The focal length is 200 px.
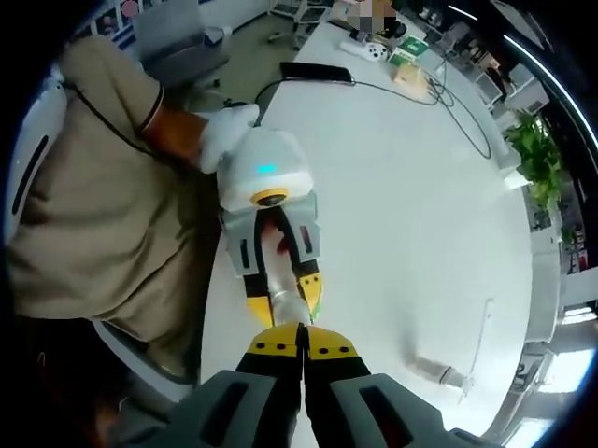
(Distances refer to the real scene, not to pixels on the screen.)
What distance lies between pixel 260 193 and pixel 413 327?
298 mm

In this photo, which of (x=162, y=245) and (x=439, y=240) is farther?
(x=439, y=240)

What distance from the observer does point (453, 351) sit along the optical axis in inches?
10.35

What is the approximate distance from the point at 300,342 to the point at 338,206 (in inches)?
8.17

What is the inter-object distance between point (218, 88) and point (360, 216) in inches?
63.84

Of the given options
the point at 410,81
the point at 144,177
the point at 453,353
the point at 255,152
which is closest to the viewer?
the point at 255,152

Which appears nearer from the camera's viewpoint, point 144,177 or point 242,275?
point 242,275

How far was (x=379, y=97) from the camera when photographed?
0.36m

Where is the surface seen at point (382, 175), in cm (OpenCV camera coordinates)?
(12.3, -8.8, 30.1)

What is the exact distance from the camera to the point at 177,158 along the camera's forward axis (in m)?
0.26

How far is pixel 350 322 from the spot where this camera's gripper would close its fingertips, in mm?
137

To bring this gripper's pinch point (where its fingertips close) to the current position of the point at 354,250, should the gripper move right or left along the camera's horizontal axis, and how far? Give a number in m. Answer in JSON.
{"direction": "right", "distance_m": 0.052}

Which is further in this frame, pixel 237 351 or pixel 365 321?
pixel 365 321

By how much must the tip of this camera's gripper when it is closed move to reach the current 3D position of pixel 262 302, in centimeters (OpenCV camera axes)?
(-5.4, 1.4, 4.8)

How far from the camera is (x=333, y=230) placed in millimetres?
260

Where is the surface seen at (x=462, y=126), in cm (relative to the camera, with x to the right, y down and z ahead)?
(54.6, -36.3, 46.3)

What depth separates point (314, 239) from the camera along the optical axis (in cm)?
18.9

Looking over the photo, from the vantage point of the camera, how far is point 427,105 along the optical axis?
420 millimetres

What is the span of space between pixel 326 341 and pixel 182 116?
368mm

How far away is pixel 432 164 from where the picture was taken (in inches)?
13.62

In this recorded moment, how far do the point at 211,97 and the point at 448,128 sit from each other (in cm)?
148.4

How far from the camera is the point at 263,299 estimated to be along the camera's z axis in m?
0.18

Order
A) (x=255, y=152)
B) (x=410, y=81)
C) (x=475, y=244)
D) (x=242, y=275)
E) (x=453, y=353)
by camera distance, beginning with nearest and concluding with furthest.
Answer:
1. (x=255, y=152)
2. (x=242, y=275)
3. (x=453, y=353)
4. (x=475, y=244)
5. (x=410, y=81)

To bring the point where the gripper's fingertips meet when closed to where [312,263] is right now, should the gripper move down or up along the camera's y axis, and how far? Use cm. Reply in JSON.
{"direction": "up", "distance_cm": 2.3}

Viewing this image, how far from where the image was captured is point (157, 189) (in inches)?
8.54

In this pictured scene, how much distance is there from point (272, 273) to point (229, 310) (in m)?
0.07

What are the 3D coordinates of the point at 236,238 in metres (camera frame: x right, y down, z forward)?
(-0.065, 0.008, 0.176)
